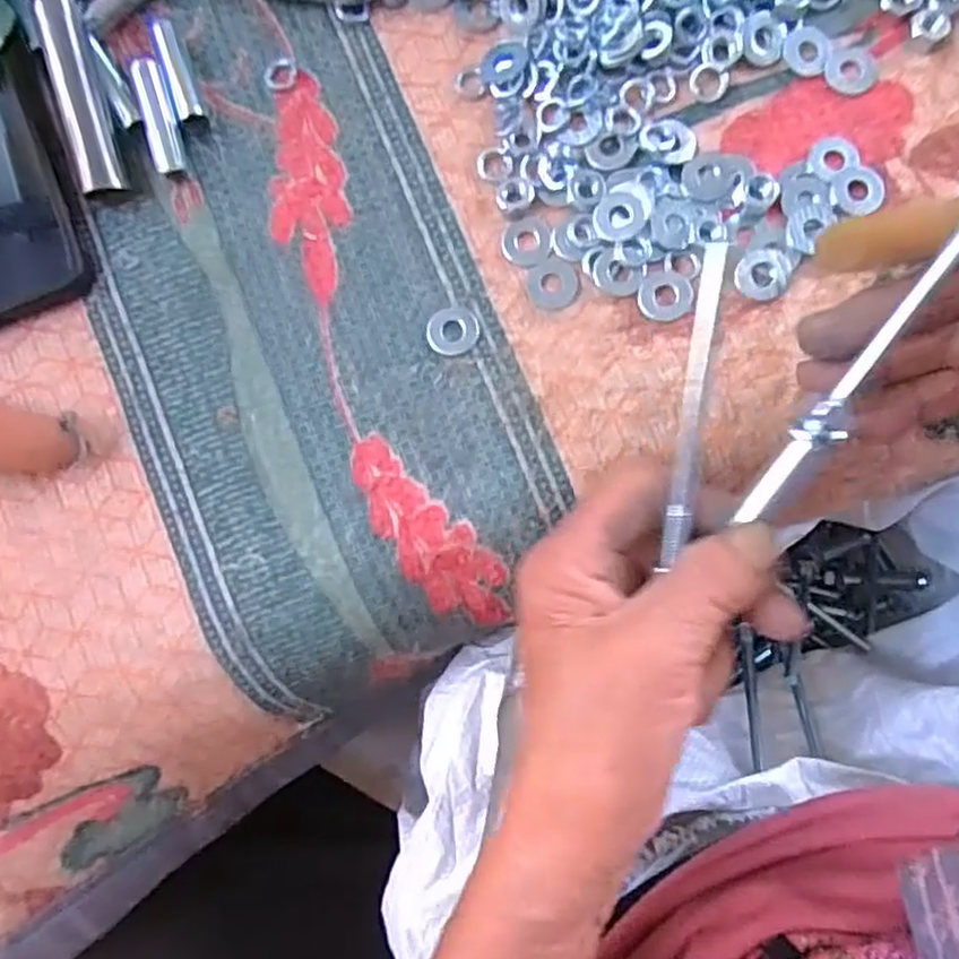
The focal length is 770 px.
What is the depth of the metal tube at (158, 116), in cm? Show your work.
Edge pixels: (143, 57), (173, 174)
Physical size ≈ 4.5 cm
Apparent size = √((173 - 143)² + (174 - 57)²) = 121 px
Depth = focal length · physical size / apparent size = 770 · 4.5 / 121 = 28.6 cm
